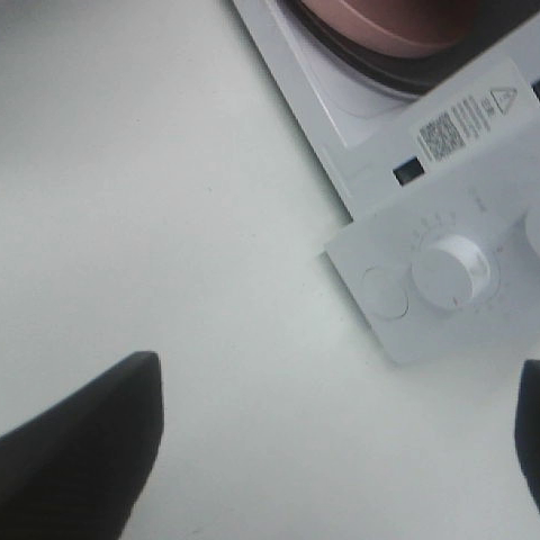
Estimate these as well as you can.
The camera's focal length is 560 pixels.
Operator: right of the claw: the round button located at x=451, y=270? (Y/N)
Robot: Y.
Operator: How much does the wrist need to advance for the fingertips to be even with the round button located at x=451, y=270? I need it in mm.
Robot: 162
